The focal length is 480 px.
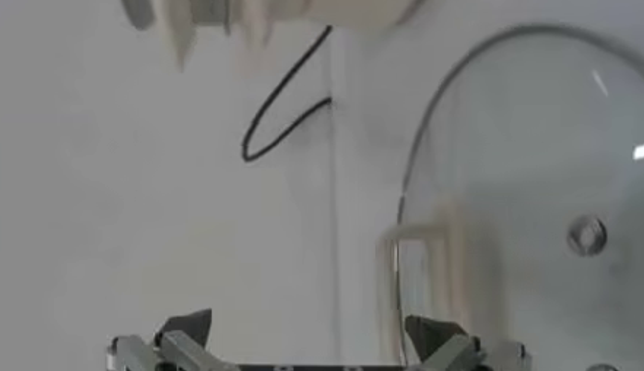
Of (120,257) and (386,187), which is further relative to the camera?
(120,257)

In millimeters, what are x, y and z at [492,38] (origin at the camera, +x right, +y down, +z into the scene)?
(89, -77, 267)

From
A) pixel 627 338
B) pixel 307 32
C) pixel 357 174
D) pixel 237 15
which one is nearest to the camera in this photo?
pixel 627 338

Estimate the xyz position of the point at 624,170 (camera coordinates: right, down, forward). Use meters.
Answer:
(0.110, -0.005, 0.186)

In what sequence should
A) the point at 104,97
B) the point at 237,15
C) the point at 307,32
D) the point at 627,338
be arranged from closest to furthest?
the point at 627,338 → the point at 237,15 → the point at 104,97 → the point at 307,32

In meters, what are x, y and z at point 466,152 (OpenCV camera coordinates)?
(0.085, -0.019, 0.295)

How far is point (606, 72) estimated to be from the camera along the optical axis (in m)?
0.195

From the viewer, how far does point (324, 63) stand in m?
0.689

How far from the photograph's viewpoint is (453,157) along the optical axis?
0.309 m

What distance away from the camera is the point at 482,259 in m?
0.278

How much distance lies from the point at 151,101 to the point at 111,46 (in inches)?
3.65

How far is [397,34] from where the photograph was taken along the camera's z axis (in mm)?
413

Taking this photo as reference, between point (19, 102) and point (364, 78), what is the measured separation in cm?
43.9

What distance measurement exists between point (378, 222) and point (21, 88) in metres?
0.489

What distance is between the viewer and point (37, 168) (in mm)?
585

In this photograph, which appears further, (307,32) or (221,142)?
(307,32)

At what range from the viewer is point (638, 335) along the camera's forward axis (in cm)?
17.9

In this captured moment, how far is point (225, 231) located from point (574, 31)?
0.483 meters

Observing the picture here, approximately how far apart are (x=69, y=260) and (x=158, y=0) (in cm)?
41.8

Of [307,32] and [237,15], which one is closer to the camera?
[237,15]

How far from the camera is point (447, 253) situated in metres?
0.261

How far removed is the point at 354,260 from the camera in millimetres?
558

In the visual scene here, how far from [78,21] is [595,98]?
2.085 feet
